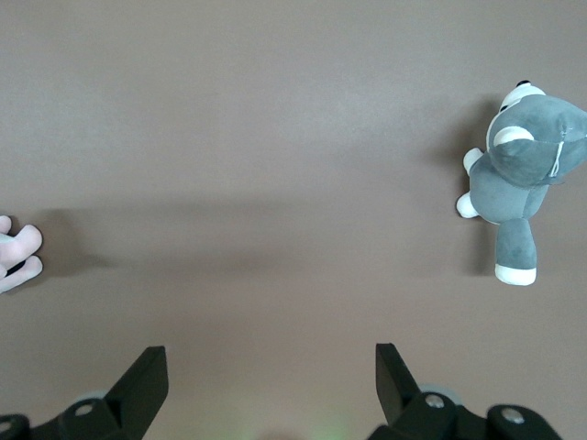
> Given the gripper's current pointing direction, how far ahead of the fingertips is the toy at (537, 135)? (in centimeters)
Roughly 27.1 centimeters.
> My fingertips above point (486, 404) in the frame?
Yes.
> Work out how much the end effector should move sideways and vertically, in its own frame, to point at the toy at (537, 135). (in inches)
Right by 11.9 inches, then up by 5.2 inches.
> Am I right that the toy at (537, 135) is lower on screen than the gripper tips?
No.
